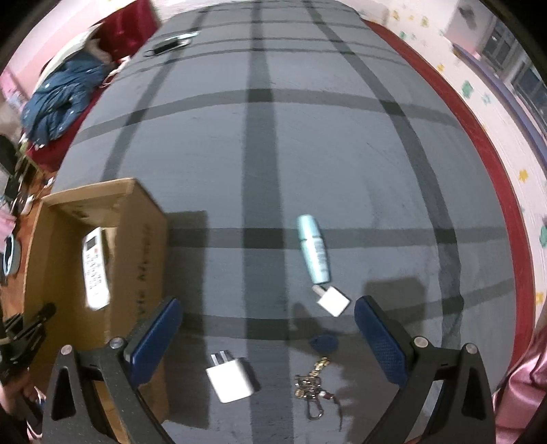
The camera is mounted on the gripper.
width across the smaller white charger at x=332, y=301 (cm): 2.7
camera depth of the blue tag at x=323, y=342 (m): 0.233
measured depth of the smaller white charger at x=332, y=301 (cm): 23.1
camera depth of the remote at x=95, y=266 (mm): 237
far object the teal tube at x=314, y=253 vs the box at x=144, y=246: teal tube
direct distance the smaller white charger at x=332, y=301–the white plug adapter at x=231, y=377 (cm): 15.2
